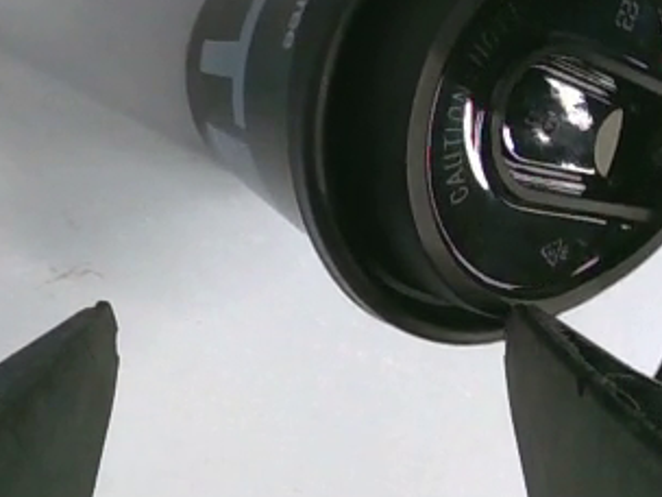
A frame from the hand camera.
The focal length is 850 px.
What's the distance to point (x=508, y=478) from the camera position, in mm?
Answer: In this image, the depth of point (x=508, y=478) is roughly 334 millimetres.
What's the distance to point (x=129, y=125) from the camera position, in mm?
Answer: In this image, the depth of point (x=129, y=125) is roughly 219 millimetres.
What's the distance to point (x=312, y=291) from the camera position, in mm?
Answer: In this image, the depth of point (x=312, y=291) is roughly 262 millimetres.
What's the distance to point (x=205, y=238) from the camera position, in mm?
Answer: In this image, the depth of point (x=205, y=238) is roughly 238 millimetres.
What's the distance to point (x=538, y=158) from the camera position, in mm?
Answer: In this image, the depth of point (x=538, y=158) is roughly 148 millimetres.
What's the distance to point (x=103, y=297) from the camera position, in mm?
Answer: In this image, the depth of point (x=103, y=297) is roughly 226 millimetres.
